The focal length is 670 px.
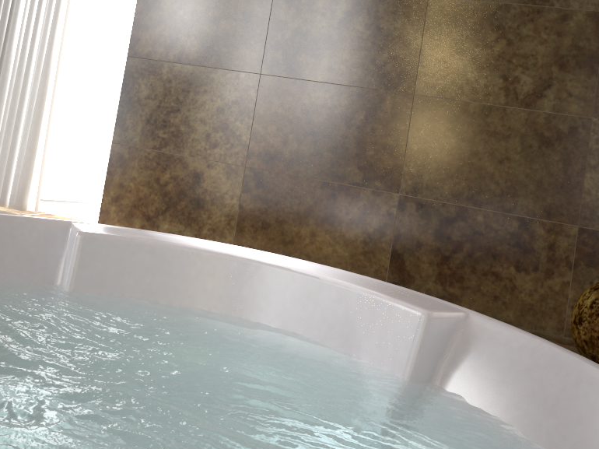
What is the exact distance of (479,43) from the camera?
227 cm

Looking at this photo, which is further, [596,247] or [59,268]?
[596,247]

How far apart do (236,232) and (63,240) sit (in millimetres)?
992

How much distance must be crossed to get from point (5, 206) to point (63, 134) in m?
0.76

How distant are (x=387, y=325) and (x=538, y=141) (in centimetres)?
113

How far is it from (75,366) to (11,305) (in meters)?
0.35

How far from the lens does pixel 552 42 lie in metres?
2.20

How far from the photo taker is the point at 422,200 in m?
2.37

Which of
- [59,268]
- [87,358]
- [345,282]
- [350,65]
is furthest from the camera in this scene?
[350,65]

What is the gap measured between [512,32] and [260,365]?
1.52 metres

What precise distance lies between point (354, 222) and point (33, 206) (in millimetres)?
1357

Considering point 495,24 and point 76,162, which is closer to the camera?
point 495,24

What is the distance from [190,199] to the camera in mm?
2626

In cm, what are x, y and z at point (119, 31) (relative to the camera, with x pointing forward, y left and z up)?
(353, 98, 104)

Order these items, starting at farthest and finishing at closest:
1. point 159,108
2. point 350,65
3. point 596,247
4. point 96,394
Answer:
point 159,108, point 350,65, point 596,247, point 96,394

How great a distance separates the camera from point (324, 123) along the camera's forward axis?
2.45 m

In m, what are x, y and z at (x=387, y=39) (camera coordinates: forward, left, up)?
(2.36, -0.32, 0.66)

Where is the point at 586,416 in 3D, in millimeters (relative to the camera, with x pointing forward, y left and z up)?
(1127, -447, -292)

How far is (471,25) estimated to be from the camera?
2.27 metres

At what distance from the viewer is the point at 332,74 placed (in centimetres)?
243

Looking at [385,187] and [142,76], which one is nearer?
[385,187]

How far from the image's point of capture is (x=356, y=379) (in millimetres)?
1319

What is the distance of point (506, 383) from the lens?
128 centimetres
